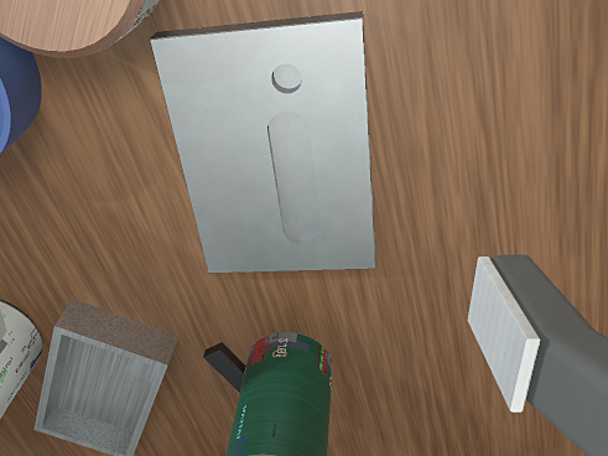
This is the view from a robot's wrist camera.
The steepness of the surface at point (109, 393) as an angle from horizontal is 0 deg.
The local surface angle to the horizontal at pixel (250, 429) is 90 deg.
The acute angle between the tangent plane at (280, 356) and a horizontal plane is 90 deg.
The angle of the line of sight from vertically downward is 35 deg.
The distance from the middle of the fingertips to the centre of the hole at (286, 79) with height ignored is 0.5 in.
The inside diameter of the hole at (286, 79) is 0.5 in.
